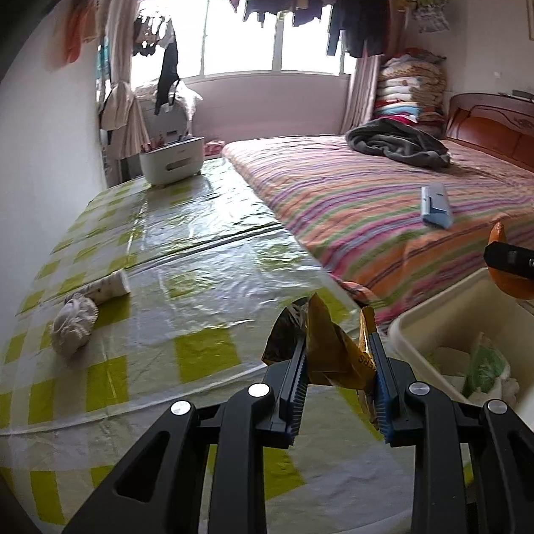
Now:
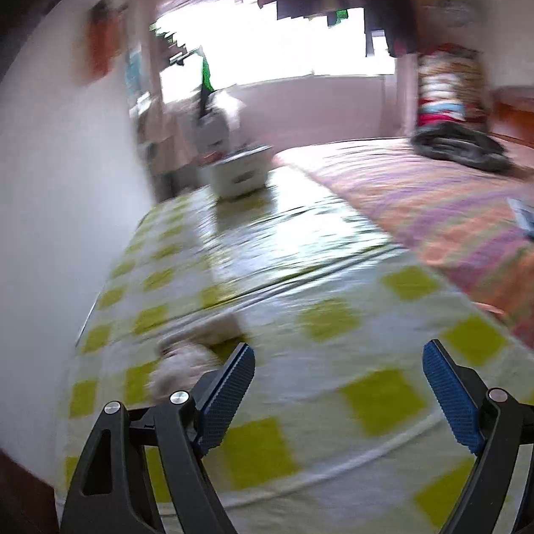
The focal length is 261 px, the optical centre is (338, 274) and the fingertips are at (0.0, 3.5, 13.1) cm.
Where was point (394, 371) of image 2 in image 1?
[221, 329]
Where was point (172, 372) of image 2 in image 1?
[63, 314]
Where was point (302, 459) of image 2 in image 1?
[132, 392]
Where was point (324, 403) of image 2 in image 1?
[161, 349]
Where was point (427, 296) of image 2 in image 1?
[283, 269]
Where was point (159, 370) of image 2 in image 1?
[57, 315]
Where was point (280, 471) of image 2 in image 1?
[116, 399]
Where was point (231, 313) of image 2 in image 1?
[120, 274]
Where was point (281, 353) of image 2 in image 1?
[147, 308]
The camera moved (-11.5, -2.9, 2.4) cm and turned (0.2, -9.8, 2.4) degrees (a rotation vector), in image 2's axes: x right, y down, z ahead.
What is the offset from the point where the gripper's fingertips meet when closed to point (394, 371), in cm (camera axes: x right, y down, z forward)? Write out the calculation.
Same point in image 1: (221, 329)
Lens distortion: too large to triangulate
Depth by eye ≈ 21.4 cm
Right of the camera ≈ 4.9 cm
Down from the camera ≈ 8.5 cm
Offset = (right, down, depth) - fingertips = (4.9, 8.5, 21.4) - (0.0, 3.5, 13.1) = (4.9, 5.0, 8.3) cm
Would closing now pinch that exact spot? no
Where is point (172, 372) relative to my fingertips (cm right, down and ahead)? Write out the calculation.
Same point in image 1: (63, 314)
Lens distortion: too large to triangulate
Depth by eye ≈ 17.5 cm
Right of the camera ≈ -14.0 cm
Down from the camera ≈ 8.3 cm
Offset = (right, down, depth) - fingertips = (-14.0, 8.3, 17.5) - (0.0, 3.5, 13.1) = (-14.0, 4.8, 4.4) cm
Would closing now pinch that exact spot? no
